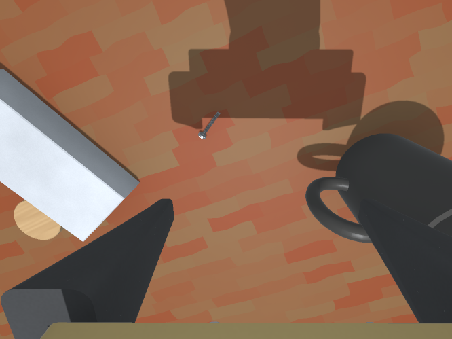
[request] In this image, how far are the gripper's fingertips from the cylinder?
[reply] Distance from the claw tips to the cylinder is estimated at 0.223 m.
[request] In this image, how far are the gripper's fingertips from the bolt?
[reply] Distance from the claw tips to the bolt is estimated at 0.107 m.
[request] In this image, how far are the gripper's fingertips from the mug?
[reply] Distance from the claw tips to the mug is estimated at 0.079 m.
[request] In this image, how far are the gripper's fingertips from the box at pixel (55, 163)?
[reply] Distance from the claw tips to the box is estimated at 0.172 m.
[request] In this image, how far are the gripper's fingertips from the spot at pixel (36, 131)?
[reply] Distance from the claw tips to the spot at pixel (36, 131) is estimated at 0.181 m.
